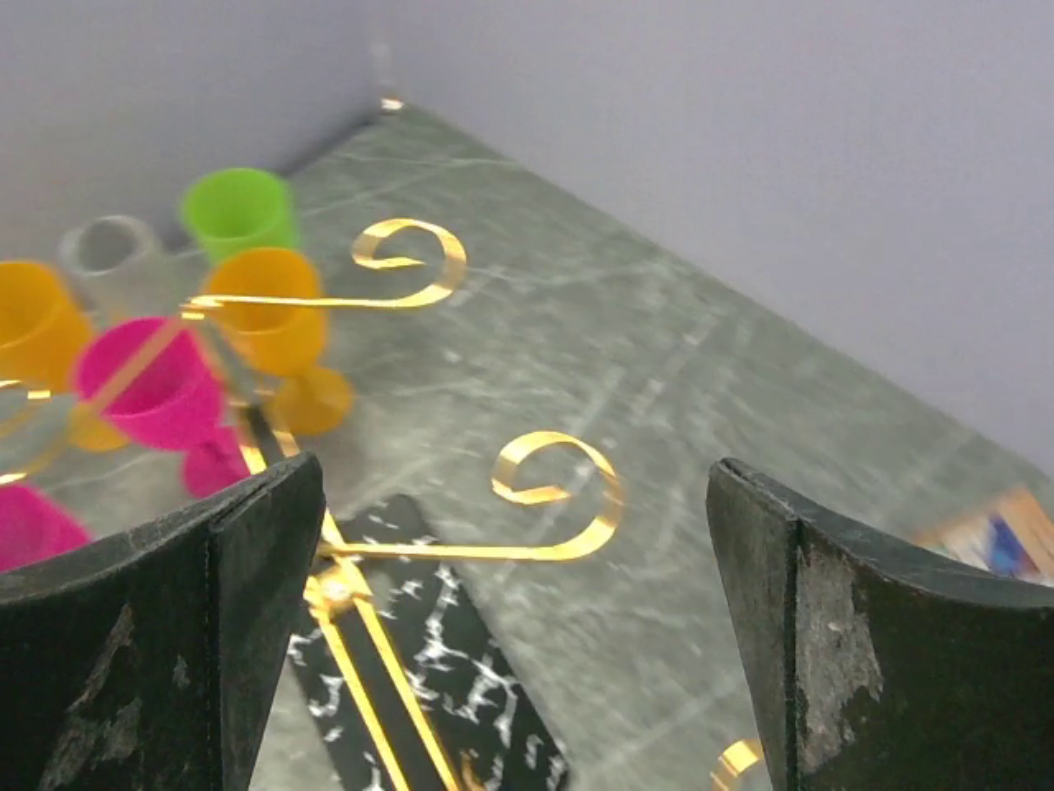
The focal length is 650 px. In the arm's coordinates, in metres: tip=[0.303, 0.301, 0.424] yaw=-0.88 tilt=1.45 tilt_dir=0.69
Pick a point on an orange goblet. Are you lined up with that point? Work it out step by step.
Orange goblet: at (280, 338)
Spot straight below the gripper: (514, 696)
Gap right in the image ≈ -0.181 m
Gap up in the image ≈ 0.225 m
Image right, in the arm's axes = (cos(yaw), sin(yaw)) = (cos(-0.88), sin(-0.88)) = (0.637, -0.771)
Image up, in the arm's axes = (-sin(yaw), cos(yaw)) = (0.771, 0.637)
Move = gap right · image right + gap up · image up = -0.181 · (0.637, -0.771) + 0.225 · (0.771, 0.637) = (0.058, 0.283) m
Target = tip + move = (0.303, 0.301) + (0.058, 0.283) = (0.361, 0.584) m
Distance to move = √(0.058² + 0.283²) = 0.289 m
Lined up (within 0.02 m)? 0.289 ≥ 0.02, so no
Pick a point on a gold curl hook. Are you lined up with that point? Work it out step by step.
Gold curl hook: at (616, 498)
Spot straight below the gripper: (514, 696)
Gap right in the image ≈ 0.087 m
Gap up in the image ≈ 0.163 m
Image right, in the arm's axes = (cos(yaw), sin(yaw)) = (cos(-0.88), sin(-0.88)) = (0.637, -0.771)
Image up, in the arm's axes = (-sin(yaw), cos(yaw)) = (0.771, 0.637)
Move = gap right · image right + gap up · image up = 0.087 · (0.637, -0.771) + 0.163 · (0.771, 0.637) = (0.181, 0.037) m
Target = tip + move = (0.303, 0.301) + (0.181, 0.037) = (0.484, 0.338) m
Distance to move = √(0.181² + 0.037²) = 0.185 m
Lined up (within 0.02 m)? 0.185 ≥ 0.02, so no
